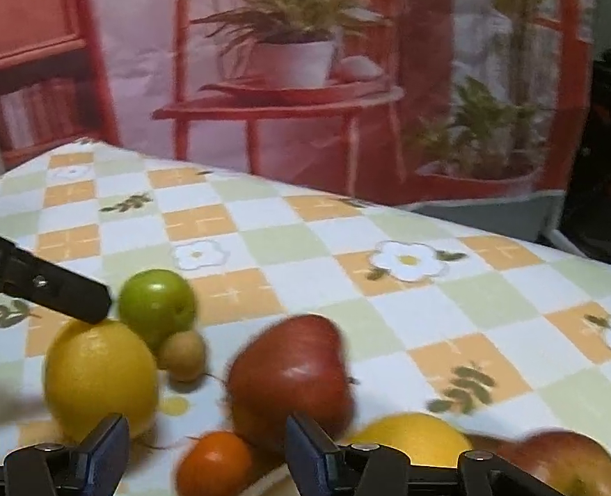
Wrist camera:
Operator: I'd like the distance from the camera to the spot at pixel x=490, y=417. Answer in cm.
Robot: 24.9 cm, roughly.
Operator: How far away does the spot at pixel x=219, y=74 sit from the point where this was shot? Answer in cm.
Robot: Approximately 83.0 cm.
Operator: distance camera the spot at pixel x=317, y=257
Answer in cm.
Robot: Around 37.9 cm.
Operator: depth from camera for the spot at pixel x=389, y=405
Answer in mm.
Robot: The camera is 258 mm from the spot at pixel x=389, y=405.
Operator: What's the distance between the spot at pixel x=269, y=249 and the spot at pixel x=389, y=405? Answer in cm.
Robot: approx 16.8 cm
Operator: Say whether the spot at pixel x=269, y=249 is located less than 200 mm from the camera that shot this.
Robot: No.
